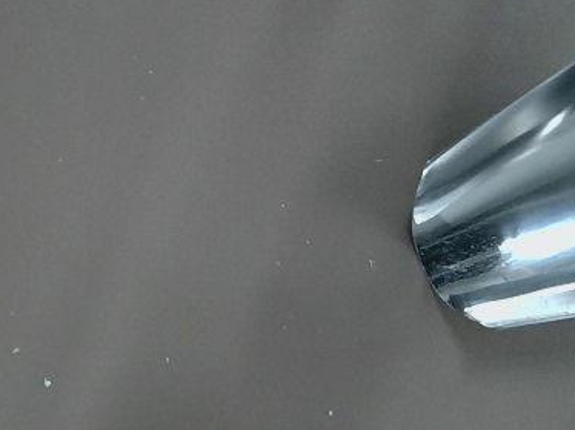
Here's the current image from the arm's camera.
The spot at (532, 321) has a depth from the camera of 27.0 cm.
The scene depth at the spot at (532, 26) is 30.1 cm.
The camera is separated from the spot at (332, 289) by 29.0 cm.
